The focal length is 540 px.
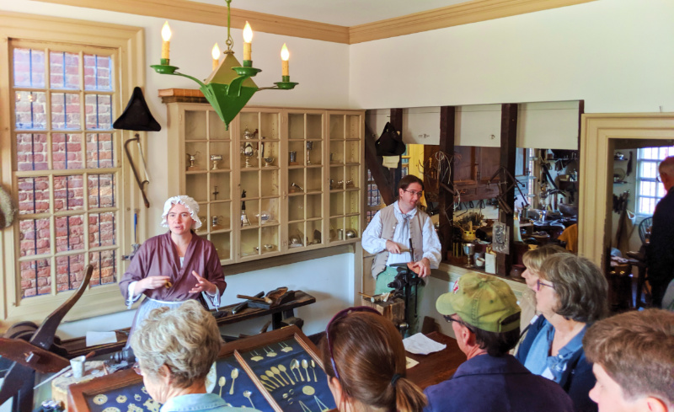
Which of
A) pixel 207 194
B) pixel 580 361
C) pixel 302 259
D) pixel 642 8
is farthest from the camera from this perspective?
pixel 302 259

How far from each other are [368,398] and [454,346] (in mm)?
1772

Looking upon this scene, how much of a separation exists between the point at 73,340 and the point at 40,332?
870 mm

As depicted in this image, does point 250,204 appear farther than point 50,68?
Yes

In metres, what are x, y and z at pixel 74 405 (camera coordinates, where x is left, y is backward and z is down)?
(1.15, -2.39, 0.88)

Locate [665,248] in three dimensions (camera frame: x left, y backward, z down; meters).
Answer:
(-2.43, -4.03, 0.31)

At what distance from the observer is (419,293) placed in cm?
502

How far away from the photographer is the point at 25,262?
4230 mm

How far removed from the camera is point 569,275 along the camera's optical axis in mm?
2418

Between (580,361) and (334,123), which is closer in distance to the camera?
(580,361)

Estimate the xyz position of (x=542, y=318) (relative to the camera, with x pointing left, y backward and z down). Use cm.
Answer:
(-101, -268, 55)

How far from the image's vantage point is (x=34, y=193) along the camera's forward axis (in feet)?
13.9

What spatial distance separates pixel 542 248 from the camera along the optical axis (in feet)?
9.20

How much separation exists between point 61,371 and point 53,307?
3.35 ft

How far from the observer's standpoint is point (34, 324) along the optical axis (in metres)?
4.12

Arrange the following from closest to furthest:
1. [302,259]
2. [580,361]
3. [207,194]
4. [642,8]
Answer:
[580,361], [642,8], [207,194], [302,259]

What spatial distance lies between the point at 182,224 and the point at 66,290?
4.70ft

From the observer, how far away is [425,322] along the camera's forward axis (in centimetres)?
568

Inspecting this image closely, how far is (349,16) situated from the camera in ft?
18.0

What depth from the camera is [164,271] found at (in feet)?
12.2

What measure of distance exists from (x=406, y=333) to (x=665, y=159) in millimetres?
2366

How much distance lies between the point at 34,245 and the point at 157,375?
9.53 ft

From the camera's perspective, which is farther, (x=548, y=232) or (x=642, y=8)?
(x=548, y=232)
